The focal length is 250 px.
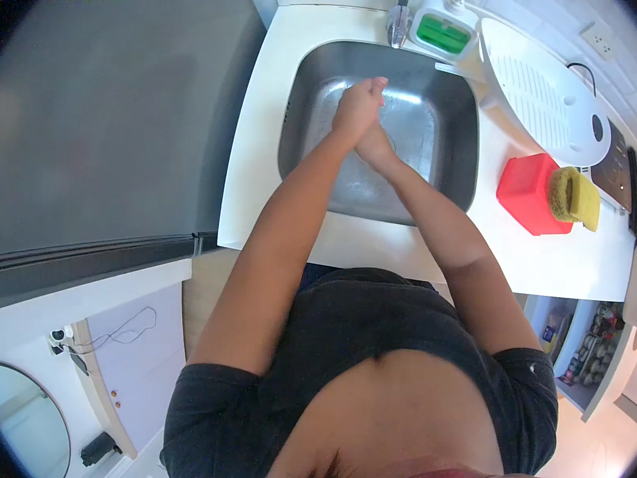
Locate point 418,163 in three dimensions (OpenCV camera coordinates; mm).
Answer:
(263, -200, 590)

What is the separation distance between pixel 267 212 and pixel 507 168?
0.458m

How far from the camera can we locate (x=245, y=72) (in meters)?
0.408

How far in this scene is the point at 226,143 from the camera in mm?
423

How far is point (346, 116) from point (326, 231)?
201 millimetres

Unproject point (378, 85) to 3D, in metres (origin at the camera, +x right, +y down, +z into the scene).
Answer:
(0.088, -0.233, 0.310)

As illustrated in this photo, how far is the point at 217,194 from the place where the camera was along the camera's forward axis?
17.08 inches

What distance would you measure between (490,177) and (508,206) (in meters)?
0.069

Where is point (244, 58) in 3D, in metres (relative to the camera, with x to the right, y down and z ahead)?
(-0.161, -0.387, 0.402)

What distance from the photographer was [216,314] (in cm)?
21.1

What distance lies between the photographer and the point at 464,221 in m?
0.298

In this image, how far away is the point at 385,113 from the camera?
58.8cm

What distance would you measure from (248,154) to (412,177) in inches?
11.36

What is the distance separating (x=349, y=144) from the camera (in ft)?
1.059

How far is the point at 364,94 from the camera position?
0.313 m

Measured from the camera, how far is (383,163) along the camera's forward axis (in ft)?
1.150

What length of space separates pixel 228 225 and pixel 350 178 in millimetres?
342
